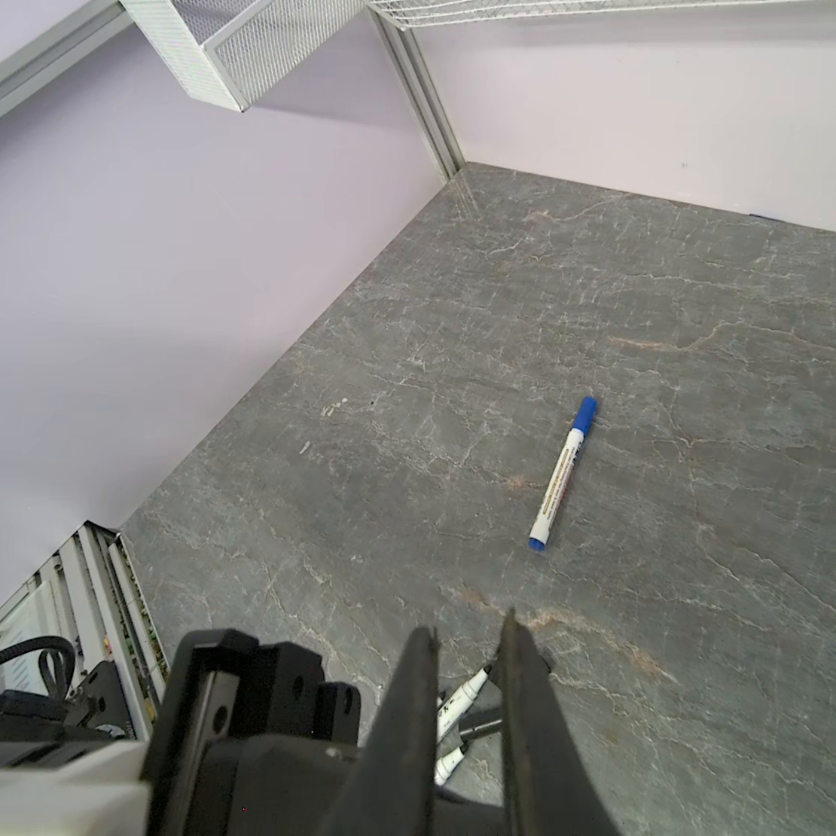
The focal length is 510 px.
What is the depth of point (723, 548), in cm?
37.1
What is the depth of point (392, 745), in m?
0.065
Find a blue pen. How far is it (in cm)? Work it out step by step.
Pixel: (590, 404)
Opposite edges: (534, 549), (591, 396)
Span in pixels = sqrt((591 - 534)^2 + (549 - 396)^2) = 163 px
Actual span: about 14.0 cm
Depth = focal length * actual span / span in pixels = 510 * 14.0 / 163 = 43.8 cm
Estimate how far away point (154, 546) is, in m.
0.602
